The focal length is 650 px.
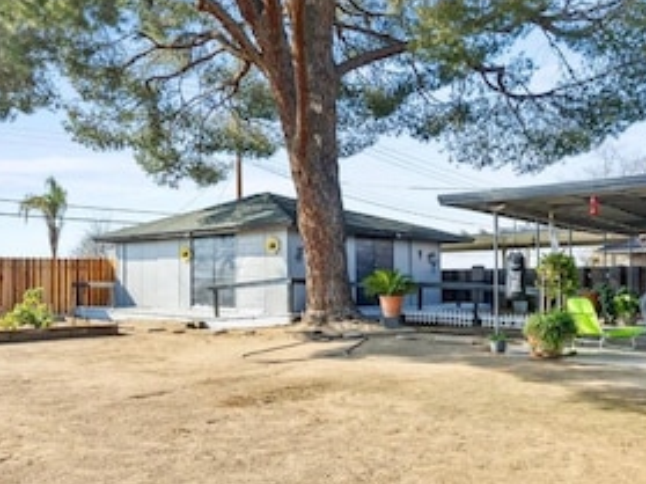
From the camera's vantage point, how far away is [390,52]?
12179 millimetres

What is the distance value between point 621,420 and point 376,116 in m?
9.96

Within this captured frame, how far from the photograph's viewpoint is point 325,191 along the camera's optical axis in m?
11.6

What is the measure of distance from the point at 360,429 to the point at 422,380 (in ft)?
7.42

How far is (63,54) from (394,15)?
239 inches

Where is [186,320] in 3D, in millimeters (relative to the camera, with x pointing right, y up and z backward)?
(-3113, -1784, -14361)

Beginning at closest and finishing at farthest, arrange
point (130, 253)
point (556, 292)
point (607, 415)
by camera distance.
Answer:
1. point (607, 415)
2. point (556, 292)
3. point (130, 253)

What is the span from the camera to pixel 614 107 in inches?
456

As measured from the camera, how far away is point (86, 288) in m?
17.5

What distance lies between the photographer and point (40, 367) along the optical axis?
792cm

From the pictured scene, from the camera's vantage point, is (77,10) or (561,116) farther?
(561,116)

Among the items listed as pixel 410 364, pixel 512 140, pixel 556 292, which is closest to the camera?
pixel 410 364

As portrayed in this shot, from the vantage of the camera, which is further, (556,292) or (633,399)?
(556,292)

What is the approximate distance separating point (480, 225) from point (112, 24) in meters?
26.1

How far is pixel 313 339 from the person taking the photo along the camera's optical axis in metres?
10.8

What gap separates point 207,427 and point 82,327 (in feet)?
26.6

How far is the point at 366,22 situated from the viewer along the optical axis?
13.5 m

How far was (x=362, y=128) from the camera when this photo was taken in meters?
14.6

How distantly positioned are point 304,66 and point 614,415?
7649 mm

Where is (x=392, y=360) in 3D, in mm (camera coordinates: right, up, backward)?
(853, -1529, -8409)

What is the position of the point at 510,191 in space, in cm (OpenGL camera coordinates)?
(266, 71, -980)

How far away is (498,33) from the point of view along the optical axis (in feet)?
34.7

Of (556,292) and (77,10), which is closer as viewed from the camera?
(77,10)
